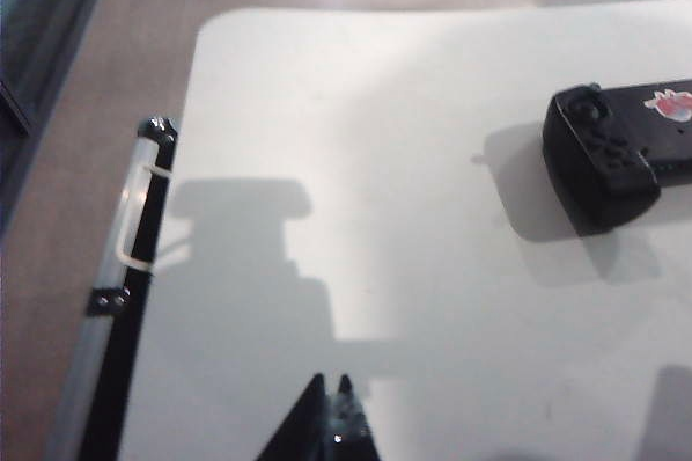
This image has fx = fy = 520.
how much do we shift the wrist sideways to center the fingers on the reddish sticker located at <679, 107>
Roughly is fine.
The off-center distance of the reddish sticker located at <679, 107> from the gripper centerline is 9 in right.
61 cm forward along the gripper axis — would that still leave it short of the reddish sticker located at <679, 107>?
no
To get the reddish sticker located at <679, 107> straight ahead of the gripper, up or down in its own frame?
To aim directly at the reddish sticker located at <679, 107>, the end effector must shift, in its own frame, down.
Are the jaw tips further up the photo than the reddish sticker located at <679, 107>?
No.
